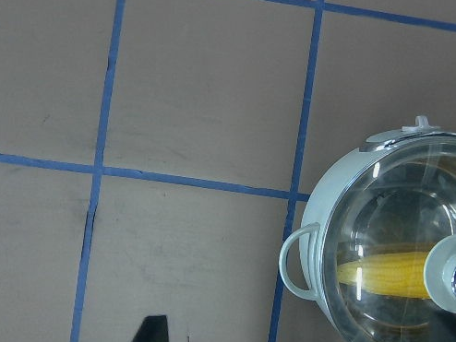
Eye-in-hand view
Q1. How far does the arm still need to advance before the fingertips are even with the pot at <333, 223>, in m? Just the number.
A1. 0.238

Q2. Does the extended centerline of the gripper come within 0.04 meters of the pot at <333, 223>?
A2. Nope.

